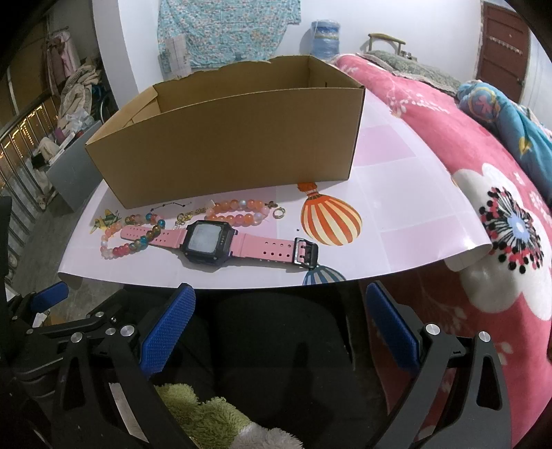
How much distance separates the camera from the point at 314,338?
0.17 metres

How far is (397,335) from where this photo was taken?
0.235 feet

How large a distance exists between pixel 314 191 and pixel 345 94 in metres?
0.11

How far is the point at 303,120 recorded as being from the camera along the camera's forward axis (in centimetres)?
17.5

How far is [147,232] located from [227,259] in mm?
107

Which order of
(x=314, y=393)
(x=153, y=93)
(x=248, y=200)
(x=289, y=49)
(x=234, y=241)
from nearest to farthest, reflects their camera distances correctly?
(x=314, y=393) → (x=234, y=241) → (x=248, y=200) → (x=153, y=93) → (x=289, y=49)

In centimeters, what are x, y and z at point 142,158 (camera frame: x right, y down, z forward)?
(-15.0, -7.3, 18.3)

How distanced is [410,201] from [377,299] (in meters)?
0.16

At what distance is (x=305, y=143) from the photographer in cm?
19.8

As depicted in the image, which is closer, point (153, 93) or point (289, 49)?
point (153, 93)

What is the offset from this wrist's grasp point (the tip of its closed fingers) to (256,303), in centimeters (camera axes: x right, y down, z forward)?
(-2.4, 3.1, 4.7)

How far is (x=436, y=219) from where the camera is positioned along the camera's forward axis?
189 mm

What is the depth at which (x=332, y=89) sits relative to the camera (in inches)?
5.91

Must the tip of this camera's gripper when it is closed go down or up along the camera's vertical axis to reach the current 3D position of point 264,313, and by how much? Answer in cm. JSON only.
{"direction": "down", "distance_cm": 3.9}

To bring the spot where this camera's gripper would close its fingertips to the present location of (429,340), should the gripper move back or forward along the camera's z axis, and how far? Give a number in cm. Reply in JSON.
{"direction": "back", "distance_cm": 7.1}

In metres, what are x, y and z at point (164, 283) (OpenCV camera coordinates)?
(-0.114, 0.055, 0.179)

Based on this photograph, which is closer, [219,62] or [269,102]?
[269,102]

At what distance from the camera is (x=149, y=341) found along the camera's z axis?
6.1 cm

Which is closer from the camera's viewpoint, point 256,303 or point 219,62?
point 256,303

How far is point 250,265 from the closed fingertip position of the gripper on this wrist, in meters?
0.07

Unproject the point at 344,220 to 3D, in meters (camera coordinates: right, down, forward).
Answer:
(0.063, -0.006, 0.209)

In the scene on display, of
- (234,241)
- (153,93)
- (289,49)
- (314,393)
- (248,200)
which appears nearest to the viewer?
(314,393)

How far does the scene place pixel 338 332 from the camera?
7.42 inches

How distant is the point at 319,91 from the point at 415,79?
27.42 inches

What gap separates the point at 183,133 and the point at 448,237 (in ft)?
0.94

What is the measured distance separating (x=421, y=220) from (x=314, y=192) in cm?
12.5

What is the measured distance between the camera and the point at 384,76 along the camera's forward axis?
18.06 inches
